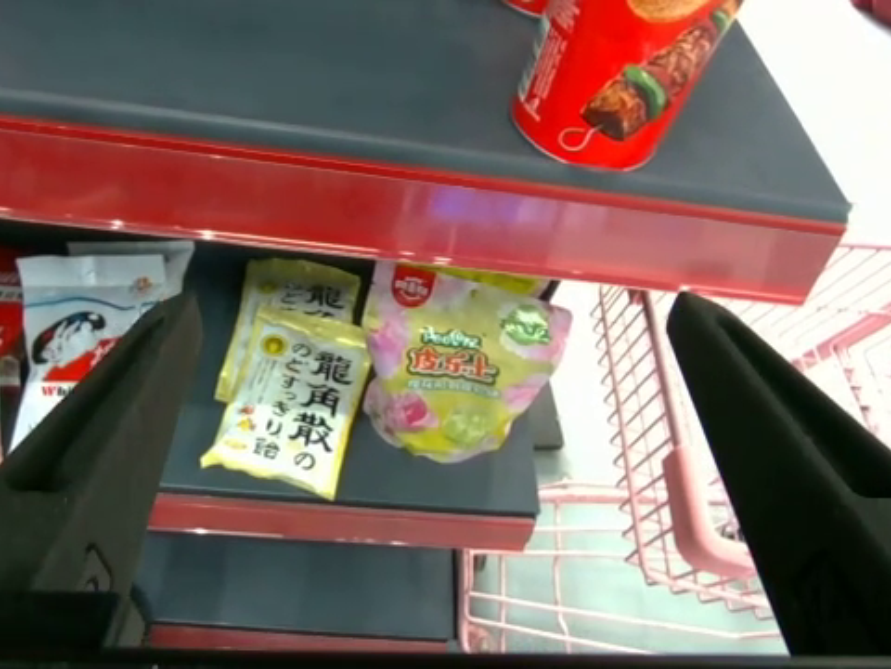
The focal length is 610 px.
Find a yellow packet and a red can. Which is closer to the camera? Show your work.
Yellow packet: at (288, 417), depth ~ 60.3 cm
Red can: at (622, 49), depth ~ 21.7 cm
Comparison: 21.7 < 60.3
Answer: red can
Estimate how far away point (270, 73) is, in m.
0.269
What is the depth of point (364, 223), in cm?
26.0
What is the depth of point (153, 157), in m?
0.243
